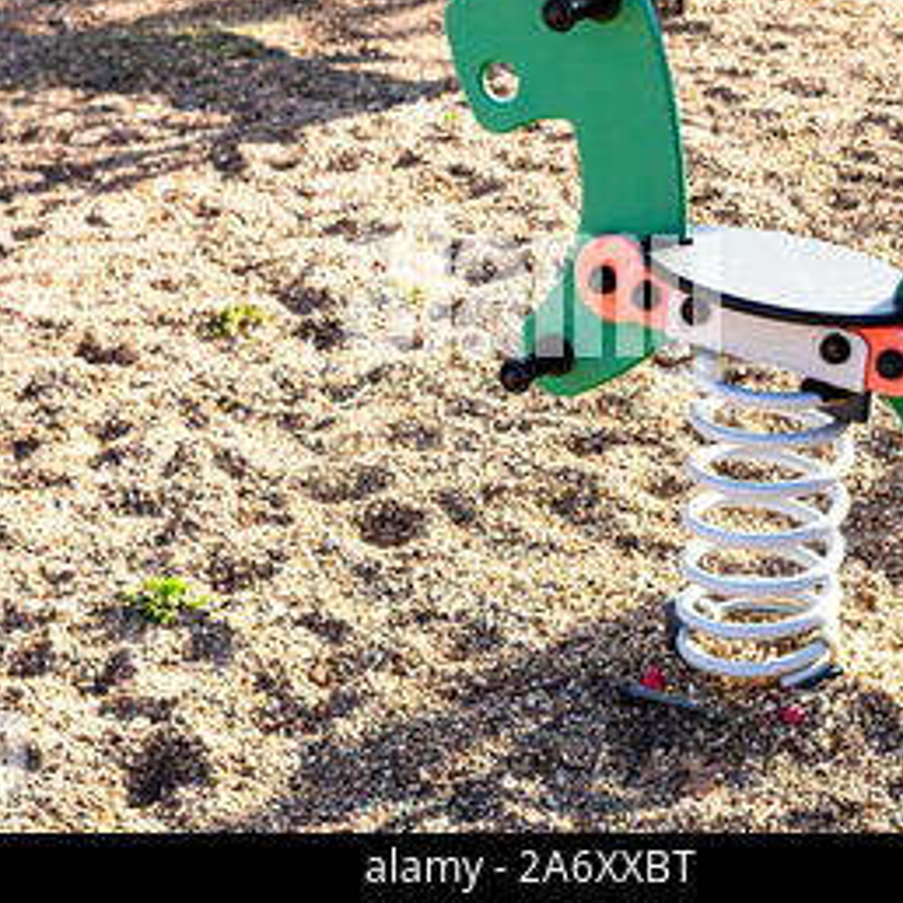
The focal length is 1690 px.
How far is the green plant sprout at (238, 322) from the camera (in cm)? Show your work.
Edges: (208, 320), (262, 320)
Real span: about 13.8 cm
Span in the image = 262 - 208 = 54 px
Distance = focal length * real span / span in the image = 1690 * 13.8 / 54 = 431.9 cm
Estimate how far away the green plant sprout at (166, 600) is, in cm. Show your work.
Edges: (129, 614), (204, 596)
Real span: about 15.4 cm
Span in the image = sqrt((204 - 129)^2 + (614 - 596)^2) = 77 px
Distance = focal length * real span / span in the image = 1690 * 15.4 / 77 = 338.0 cm
